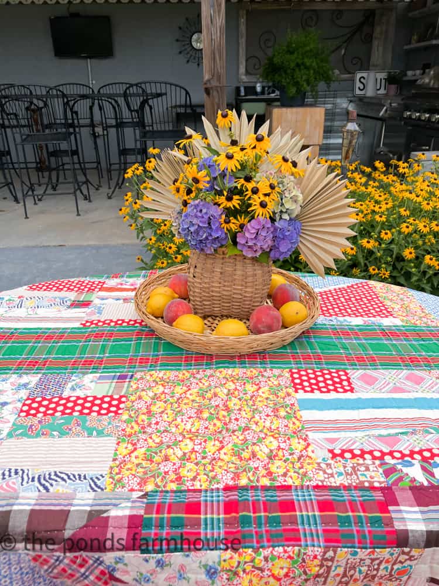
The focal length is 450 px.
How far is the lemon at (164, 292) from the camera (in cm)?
124.4
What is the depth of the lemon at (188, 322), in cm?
108.0
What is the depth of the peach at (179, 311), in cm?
112.7
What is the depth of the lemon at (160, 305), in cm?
118.1
